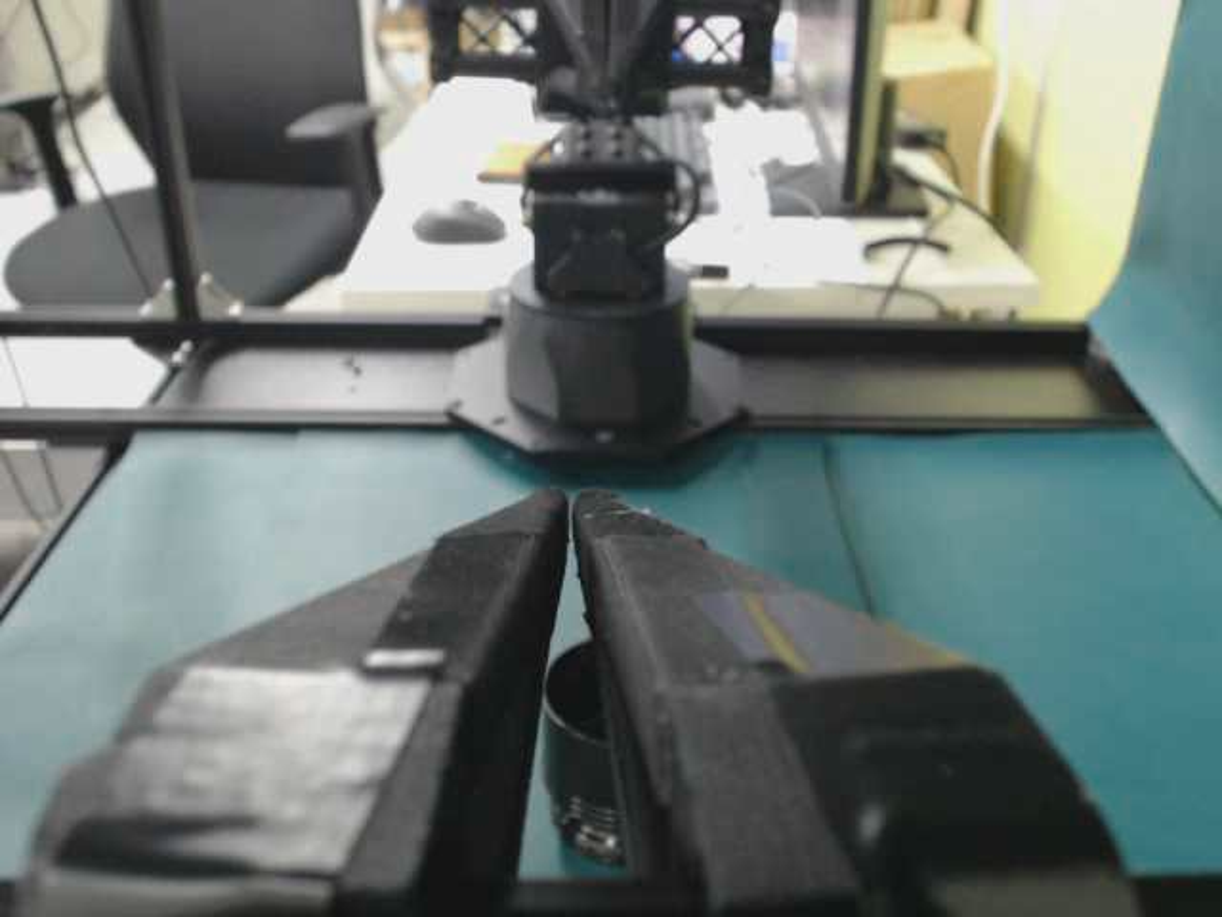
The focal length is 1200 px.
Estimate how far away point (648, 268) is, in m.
0.719
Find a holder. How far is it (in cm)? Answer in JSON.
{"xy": [577, 734], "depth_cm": 43.9}
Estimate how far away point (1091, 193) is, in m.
1.608
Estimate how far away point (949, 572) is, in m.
0.683
